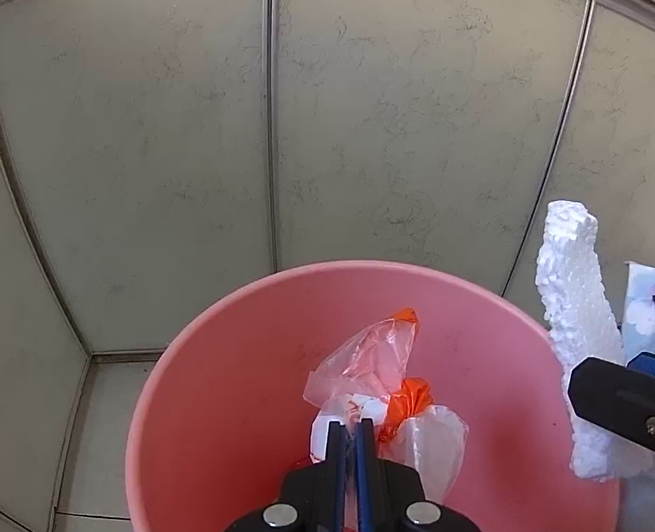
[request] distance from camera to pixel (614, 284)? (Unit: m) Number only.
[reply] 0.72
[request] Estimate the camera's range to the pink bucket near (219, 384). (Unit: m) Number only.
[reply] 0.23
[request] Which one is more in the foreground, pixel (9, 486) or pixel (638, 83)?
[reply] pixel (9, 486)
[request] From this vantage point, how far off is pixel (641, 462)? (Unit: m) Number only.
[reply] 0.10
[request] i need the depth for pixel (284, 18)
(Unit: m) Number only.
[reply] 0.41
